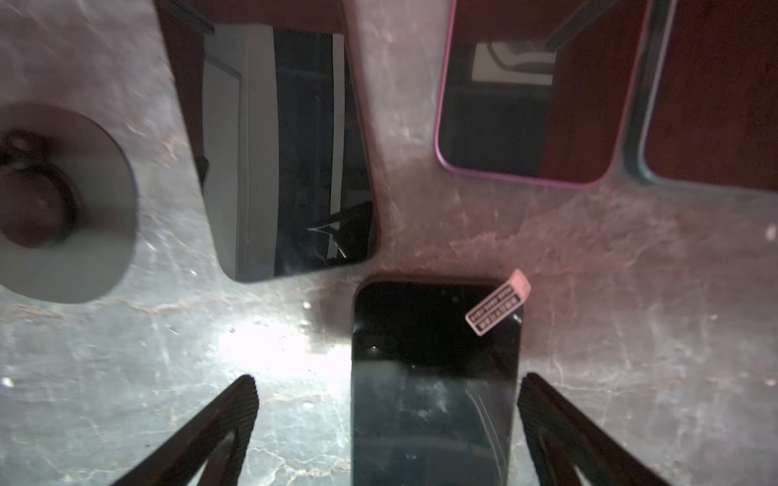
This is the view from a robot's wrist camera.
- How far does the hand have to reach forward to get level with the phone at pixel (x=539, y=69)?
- 5.7 centimetres.
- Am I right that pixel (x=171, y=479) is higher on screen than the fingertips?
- No.
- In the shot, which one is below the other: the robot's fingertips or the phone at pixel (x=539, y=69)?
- The robot's fingertips.
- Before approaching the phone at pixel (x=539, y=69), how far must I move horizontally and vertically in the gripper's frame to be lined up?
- 6.1 centimetres to the right and 9.3 centimetres up.
